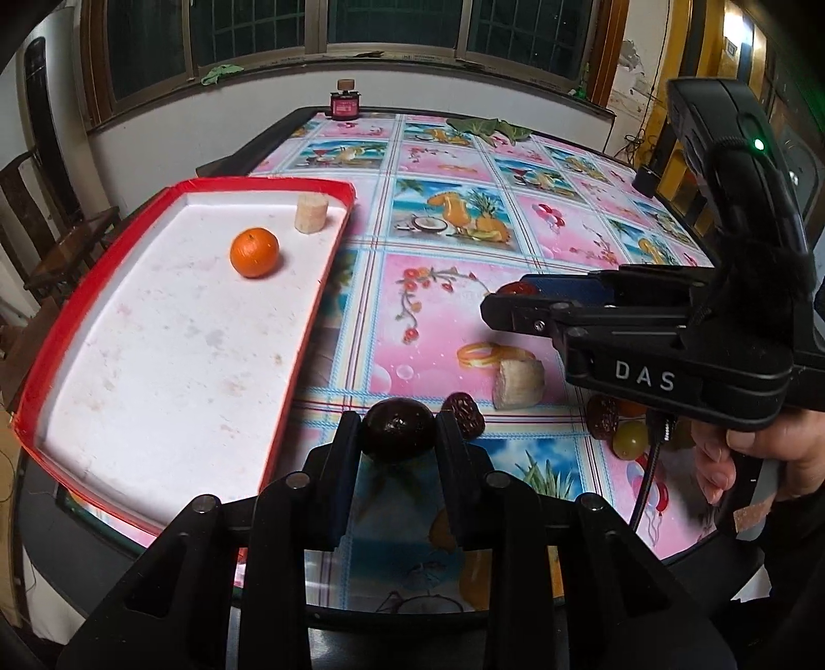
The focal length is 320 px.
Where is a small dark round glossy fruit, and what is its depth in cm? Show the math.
Position in the image: (399, 426)
Edges: (392, 398), (401, 460)
Size in the image = √((401 − 392)² + (460 − 398)²) = 63 px
Physical size ≈ 2.4 cm
Depth = focal length × physical size ÷ size in the image = 320 × 2.4 ÷ 63 = 12.2 cm
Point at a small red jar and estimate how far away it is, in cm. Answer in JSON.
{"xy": [345, 103], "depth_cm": 49.7}
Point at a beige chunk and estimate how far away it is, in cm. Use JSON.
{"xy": [520, 380], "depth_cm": 15.8}
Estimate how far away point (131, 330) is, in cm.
17.4
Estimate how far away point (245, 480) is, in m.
0.133
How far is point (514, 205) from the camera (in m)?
0.328
